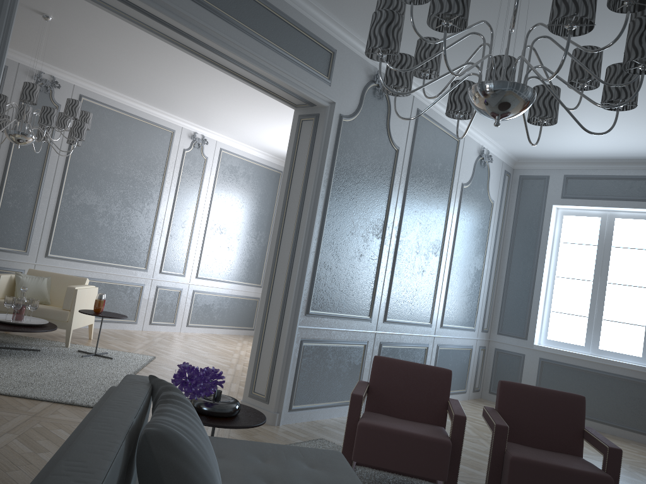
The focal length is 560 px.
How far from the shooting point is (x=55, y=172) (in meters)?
6.07

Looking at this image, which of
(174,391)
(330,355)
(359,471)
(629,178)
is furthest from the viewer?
(629,178)

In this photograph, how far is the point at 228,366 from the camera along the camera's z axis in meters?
5.58

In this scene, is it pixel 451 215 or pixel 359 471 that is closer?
pixel 359 471

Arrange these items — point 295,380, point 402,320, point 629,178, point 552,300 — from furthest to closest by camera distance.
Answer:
point 552,300
point 629,178
point 402,320
point 295,380

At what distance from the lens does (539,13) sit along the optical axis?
327 centimetres

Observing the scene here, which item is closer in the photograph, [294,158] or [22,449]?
[22,449]

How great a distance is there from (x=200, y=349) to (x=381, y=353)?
2.57 m

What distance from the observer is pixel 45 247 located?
6050 millimetres

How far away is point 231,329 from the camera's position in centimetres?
822

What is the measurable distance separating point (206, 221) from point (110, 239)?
1.43 metres

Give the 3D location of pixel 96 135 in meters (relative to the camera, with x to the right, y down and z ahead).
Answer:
(-2.59, -1.11, 6.39)

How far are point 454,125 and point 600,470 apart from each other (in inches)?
137

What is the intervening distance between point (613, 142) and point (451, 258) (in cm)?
186

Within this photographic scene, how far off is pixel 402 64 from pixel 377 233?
2.36m

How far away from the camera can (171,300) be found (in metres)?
7.35

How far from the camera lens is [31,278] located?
5429mm

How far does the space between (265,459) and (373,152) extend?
112 inches

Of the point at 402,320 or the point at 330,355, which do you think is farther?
the point at 402,320

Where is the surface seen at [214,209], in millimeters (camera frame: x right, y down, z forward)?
(-1515, -316, 7789)

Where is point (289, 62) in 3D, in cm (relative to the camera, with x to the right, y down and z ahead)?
(-21, -108, 354)

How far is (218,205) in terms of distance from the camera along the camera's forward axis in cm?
784

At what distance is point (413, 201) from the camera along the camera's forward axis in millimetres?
4840
